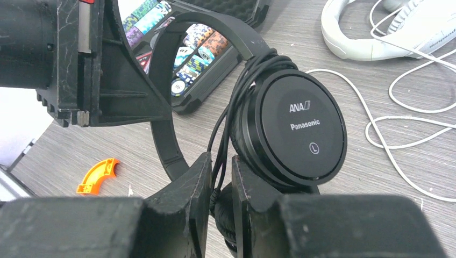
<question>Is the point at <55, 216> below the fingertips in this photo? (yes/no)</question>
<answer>yes</answer>
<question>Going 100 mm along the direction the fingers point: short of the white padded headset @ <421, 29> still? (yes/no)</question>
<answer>yes</answer>
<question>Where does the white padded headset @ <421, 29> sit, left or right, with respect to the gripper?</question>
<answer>right</answer>
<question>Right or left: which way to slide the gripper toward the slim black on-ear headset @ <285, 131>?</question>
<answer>right</answer>
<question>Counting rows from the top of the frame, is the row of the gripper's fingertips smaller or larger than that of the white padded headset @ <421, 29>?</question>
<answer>larger</answer>
